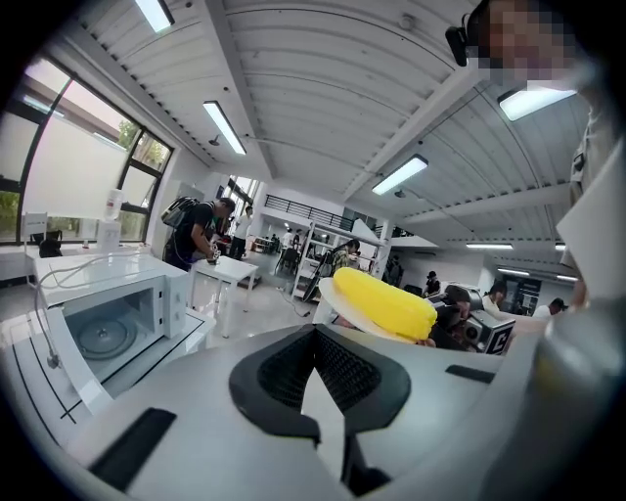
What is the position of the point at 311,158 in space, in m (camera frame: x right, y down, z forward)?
(-0.015, -1.873, 2.616)

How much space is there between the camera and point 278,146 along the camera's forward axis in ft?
7.952

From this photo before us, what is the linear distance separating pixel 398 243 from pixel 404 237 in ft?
1.024

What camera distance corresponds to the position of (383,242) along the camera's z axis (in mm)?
4011

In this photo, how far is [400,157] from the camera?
1863 millimetres

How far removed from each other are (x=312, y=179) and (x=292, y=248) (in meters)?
2.152

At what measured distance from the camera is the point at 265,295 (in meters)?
3.153

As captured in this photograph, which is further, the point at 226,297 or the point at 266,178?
the point at 266,178

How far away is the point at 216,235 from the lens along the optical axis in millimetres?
4288

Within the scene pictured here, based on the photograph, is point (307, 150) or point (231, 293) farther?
point (307, 150)

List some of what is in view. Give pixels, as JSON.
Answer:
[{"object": "microwave", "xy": [107, 314]}, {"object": "corn", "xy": [383, 301]}]

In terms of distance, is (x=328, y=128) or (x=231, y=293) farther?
(x=328, y=128)

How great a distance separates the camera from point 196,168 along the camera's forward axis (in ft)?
9.551

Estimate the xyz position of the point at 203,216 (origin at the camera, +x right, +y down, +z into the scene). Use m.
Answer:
(-1.138, -0.387, 1.336)

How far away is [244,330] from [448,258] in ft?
20.252

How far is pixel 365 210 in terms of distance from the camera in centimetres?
395.2

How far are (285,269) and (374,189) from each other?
3520 millimetres

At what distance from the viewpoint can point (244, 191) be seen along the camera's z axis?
5.132 metres
